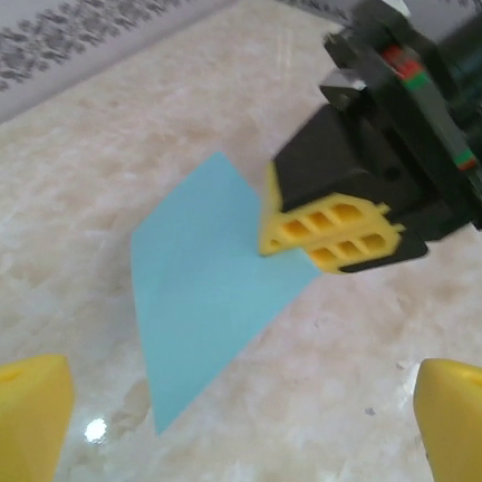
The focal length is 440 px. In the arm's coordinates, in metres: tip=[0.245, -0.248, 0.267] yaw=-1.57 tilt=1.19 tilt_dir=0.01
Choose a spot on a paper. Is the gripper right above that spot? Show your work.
Paper: at (204, 334)
Where the gripper would land: below the picture
Error right in the picture ≈ -0.018 m
Error up in the picture ≈ 0.055 m
Picture right, in the arm's axes = (cos(yaw), sin(yaw)) = (cos(-1.57), sin(-1.57)) = (0.001, -1.000)
Picture up, in the arm's axes = (-sin(yaw), cos(yaw)) = (1.000, 0.001)
Move = error right × picture right + error up × picture up = -0.018 × (0.001, -1.000) + 0.055 × (1.000, 0.001) = (0.055, 0.018) m
New position = tip + move = (0.245, -0.248) + (0.055, 0.018) = (0.300, -0.230) m
Distance to move = √(0.055² + 0.018²) = 0.058 m
Lined up (within 0.02 m)? 0.058 ≥ 0.02, so no
